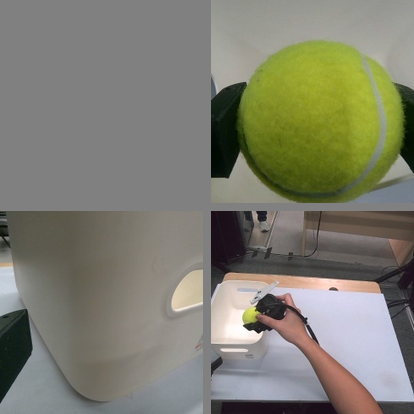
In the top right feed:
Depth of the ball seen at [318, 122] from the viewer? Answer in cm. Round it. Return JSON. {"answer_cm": 7}
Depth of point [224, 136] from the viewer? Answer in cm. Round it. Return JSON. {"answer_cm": 7}
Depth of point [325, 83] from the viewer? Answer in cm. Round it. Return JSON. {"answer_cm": 7}
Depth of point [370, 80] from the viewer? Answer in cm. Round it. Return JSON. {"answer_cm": 7}
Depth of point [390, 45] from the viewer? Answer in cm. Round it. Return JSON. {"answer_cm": 30}
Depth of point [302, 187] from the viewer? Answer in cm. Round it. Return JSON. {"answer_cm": 7}
